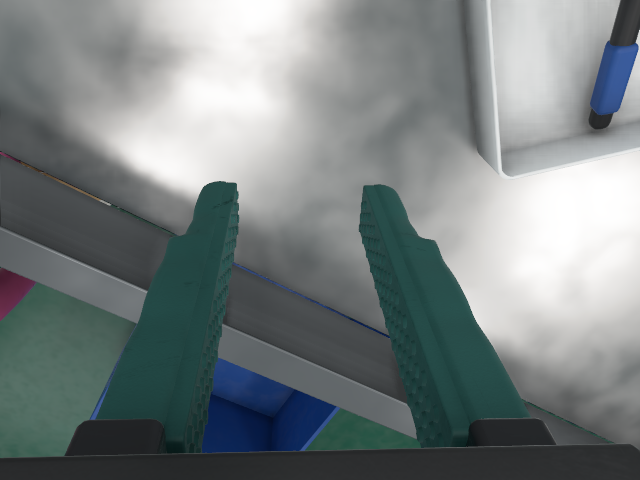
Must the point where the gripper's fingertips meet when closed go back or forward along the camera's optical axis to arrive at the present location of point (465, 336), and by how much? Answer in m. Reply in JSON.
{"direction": "back", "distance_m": 0.070}

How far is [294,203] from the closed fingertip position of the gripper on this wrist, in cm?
22.7

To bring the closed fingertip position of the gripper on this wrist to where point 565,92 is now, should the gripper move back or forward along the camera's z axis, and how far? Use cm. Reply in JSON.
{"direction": "forward", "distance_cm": 18.8}

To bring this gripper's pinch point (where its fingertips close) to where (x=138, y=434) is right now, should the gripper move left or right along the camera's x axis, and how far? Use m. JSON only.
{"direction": "left", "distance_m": 0.019}

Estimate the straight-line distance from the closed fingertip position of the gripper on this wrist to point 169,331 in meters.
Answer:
0.081

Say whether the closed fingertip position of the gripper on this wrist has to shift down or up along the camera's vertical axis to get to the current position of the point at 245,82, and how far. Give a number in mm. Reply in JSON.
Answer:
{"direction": "up", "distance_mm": 99}

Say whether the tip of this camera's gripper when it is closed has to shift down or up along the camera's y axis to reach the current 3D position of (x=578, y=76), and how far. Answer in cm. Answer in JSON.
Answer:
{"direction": "up", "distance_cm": 10.4}

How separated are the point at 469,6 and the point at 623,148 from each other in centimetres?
13.9

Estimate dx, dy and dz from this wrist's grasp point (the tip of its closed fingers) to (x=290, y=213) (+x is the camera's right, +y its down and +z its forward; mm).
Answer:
(-17, -10, 230)

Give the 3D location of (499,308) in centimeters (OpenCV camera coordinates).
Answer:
(16.2, 6.2, 44.9)

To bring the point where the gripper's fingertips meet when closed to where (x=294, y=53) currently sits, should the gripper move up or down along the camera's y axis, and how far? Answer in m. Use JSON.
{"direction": "up", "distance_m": 0.116}

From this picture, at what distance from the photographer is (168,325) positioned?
3.79 inches

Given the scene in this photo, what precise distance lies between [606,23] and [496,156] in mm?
119

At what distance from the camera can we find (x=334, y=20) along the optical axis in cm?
33.1

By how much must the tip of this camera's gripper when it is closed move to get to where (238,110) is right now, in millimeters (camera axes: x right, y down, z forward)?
(-52, -81, 190)

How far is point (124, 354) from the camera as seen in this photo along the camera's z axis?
8.9cm

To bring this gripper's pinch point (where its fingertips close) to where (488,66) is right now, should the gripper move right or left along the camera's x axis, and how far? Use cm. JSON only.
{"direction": "right", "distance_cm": 11.0}

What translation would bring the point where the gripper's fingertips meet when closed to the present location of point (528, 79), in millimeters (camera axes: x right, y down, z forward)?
(153, -102, 183)

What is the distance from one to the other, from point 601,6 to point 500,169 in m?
0.126

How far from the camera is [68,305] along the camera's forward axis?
4.794 ft
